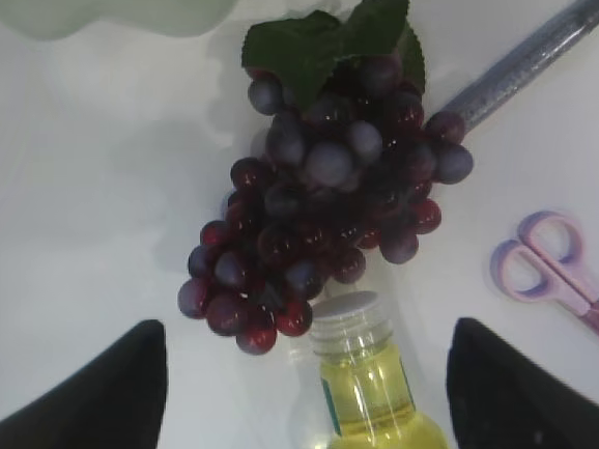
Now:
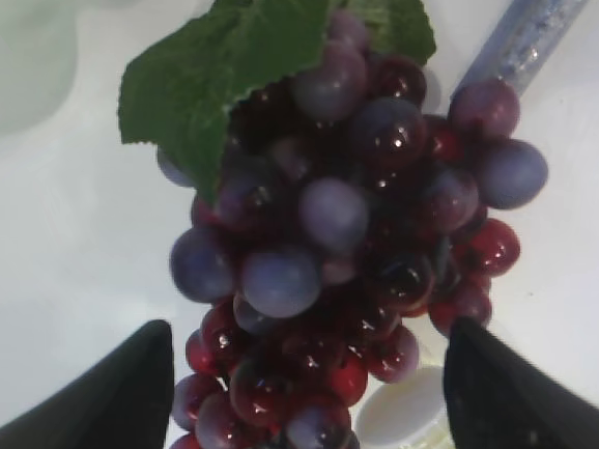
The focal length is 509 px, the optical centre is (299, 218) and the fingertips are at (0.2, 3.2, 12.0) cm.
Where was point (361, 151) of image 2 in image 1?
[386, 116]
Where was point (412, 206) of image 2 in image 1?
[399, 163]
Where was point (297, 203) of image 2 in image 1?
[346, 131]
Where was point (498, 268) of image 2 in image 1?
[427, 227]
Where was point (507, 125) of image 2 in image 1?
[457, 139]
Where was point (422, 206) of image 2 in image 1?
[405, 163]
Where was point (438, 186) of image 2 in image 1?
[419, 152]
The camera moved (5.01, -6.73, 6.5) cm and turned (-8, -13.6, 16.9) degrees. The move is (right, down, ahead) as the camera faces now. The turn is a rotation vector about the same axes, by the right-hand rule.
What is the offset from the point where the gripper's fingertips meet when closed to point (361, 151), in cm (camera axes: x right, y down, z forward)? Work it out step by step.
Same point in image 1: (386, 116)
Lens distortion: small
Without the rotation = (386, 116) rotated by (8, 13.6, -16.9) degrees = (474, -12)
Parallax in y = -12 - 151 = -163 px
Pixels from centre = -12 - 218 = -230 px
Depth = (focal length * move down - pixels from centre * move ahead) / parallax = (509 * (-6.73) - (-230) * 6.5) / (-163) = (-3425.57 - (-1495)) / (-163) = -1930.57 / (-163) = 11.8 cm
Right of the camera = (x - centre x) * depth / focal length = (361 - 299) * 11.8 / 509 = 1.4 cm
Down from the camera = (y - centre y) * depth / focal length = (151 - 218) * 11.8 / 509 = -1.6 cm
From the fingertips = (right, down, depth) - fingertips = (1.4, -1.6, 11.8) - (0.2, 3.2, 12.0) = (1.2, -4.8, -0.2) cm
Would the fingertips close on that exact spot? no
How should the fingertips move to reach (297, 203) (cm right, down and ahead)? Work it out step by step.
Same point in image 1: (346, 131)
Lens distortion: small
Without the rotation = (346, 131) rotated by (8, 13.6, -16.9) degrees = (434, 21)
Parallax in y = 21 - 203 = -182 px
Pixels from centre = 21 - 218 = -197 px
Depth = (focal length * move down - pixels from centre * move ahead) / parallax = (509 * (-6.73) - (-197) * 6.5) / (-182) = (-3425.57 - (-1280.5)) / (-182) = -2145.07 / (-182) = 11.8 cm
Right of the camera = (x - centre x) * depth / focal length = (297 - 299) * 11.8 / 509 = 0.0 cm
Down from the camera = (y - centre y) * depth / focal length = (203 - 218) * 11.8 / 509 = -0.3 cm
From the fingertips = (right, down, depth) - fingertips = (0.0, -0.3, 11.8) - (0.2, 3.2, 12.0) = (-0.2, -3.5, -0.2) cm
Would the fingertips close on that exact spot? no
